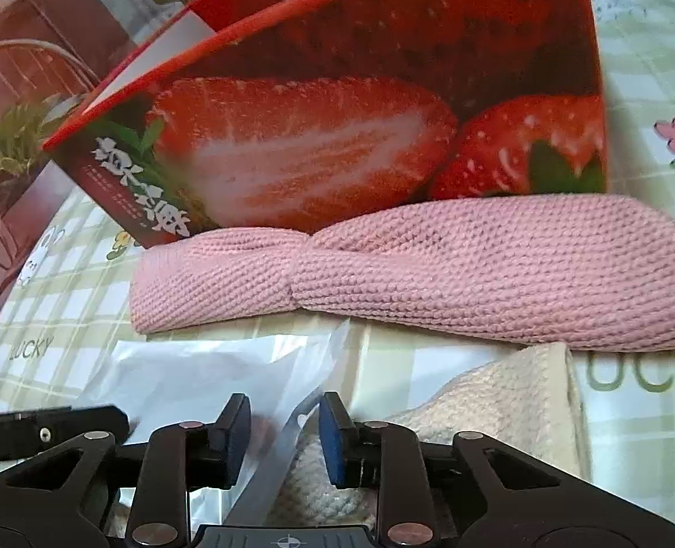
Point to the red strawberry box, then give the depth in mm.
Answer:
[362,131], 171 mm

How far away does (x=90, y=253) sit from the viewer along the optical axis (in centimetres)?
39.0

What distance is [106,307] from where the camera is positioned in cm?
31.1

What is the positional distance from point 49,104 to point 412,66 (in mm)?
669

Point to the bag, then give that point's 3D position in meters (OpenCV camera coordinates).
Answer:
(211, 370), at (-0.061, 0.047, 0.201)

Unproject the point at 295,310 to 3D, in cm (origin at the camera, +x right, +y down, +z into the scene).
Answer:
(-2.2, 1.9, 22.2)

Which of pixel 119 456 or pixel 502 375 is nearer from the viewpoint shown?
pixel 119 456

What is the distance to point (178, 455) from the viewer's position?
76 mm

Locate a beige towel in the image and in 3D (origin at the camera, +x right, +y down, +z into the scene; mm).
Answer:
[506, 404], at (52, 38, 119)

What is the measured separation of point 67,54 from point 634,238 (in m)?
0.784

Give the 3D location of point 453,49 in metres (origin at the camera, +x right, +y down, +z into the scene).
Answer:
(0.041, -0.076, 0.130)

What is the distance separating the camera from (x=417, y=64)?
5.47 inches

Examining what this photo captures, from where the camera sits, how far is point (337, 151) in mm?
183

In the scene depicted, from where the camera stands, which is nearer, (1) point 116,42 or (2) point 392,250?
(2) point 392,250

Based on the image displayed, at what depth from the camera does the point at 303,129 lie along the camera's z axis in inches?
6.96

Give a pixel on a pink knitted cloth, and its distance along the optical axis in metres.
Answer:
[420, 271], 0.170 metres

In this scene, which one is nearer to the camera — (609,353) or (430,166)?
(609,353)

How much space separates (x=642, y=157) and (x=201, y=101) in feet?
0.723

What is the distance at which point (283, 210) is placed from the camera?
22.7 centimetres

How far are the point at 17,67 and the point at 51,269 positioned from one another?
0.378 metres

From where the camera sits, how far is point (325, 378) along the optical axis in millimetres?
183
